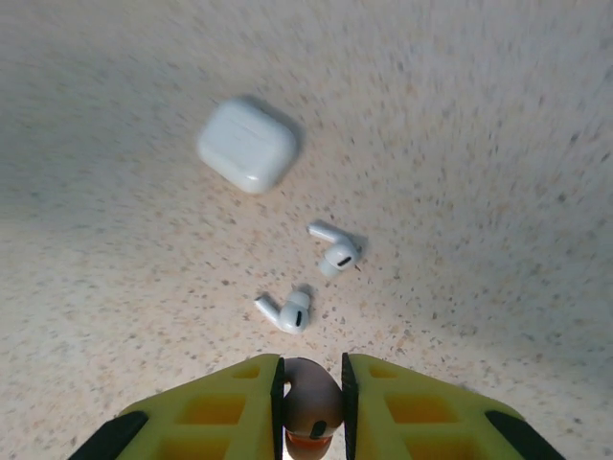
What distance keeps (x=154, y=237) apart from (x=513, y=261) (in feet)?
0.680

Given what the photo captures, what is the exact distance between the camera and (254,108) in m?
0.219

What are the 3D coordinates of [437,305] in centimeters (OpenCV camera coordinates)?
(6.4, 3.5, 18.5)

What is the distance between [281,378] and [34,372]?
0.819 feet

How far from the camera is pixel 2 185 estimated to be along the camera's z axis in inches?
11.49

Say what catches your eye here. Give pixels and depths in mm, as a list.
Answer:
- closed white case [247,144]: 210 mm
- salmon-pink earbud [311,407]: 84 mm

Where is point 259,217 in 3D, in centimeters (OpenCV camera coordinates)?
(-2.9, -1.0, 22.2)

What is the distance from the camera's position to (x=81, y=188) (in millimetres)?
267

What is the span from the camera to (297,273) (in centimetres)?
20.9

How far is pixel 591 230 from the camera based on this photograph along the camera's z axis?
173 millimetres

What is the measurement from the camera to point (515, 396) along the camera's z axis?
16.8 cm

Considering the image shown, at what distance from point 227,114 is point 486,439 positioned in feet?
0.677

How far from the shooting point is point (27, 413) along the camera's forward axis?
0.241 m

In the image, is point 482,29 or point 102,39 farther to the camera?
point 102,39

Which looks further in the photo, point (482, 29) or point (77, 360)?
point (77, 360)

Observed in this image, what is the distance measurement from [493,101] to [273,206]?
133 millimetres

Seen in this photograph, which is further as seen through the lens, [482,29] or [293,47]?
[293,47]

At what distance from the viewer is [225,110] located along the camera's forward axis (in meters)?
0.221
